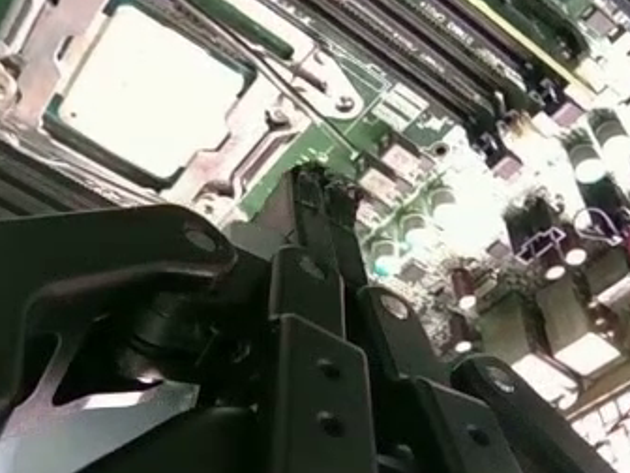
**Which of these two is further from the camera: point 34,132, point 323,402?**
point 34,132

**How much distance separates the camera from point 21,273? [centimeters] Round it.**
9

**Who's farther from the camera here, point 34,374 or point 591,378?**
point 591,378

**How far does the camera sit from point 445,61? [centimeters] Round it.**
20

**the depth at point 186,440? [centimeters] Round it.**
8

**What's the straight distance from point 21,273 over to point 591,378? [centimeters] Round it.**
20

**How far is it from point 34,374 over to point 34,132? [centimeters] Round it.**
13

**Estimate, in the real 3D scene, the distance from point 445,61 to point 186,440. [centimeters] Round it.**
14

